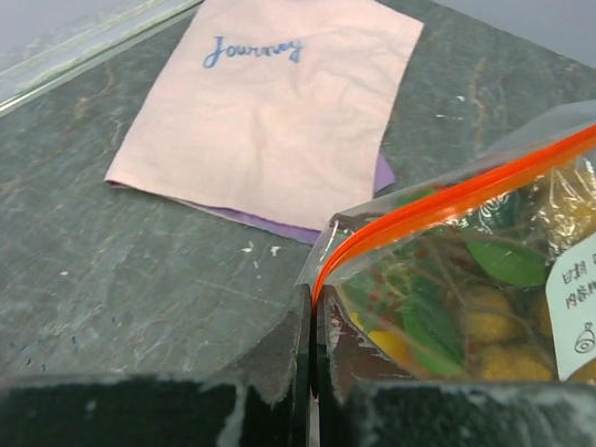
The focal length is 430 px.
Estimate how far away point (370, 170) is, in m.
0.440
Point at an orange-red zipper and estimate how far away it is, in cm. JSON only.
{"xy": [419, 216], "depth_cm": 15.1}
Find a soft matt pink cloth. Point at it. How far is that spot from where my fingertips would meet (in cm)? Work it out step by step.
Where the fingertips would meet: at (314, 294), depth ≈ 14.9 cm
Soft matt pink cloth: at (261, 122), depth ≈ 46.0 cm
Forward = object depth − fingertip depth = 46.0 − 14.9 = 31.1 cm
Right of the fingertips ≈ -6.1 cm
Down from the fingertips ≈ -14.3 cm
Total distance = √(forward² + right² + down²) = √(31.1² + (-6.1)² + (-14.3)²) = 34.8 cm
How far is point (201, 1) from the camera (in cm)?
62.1
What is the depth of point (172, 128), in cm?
44.5
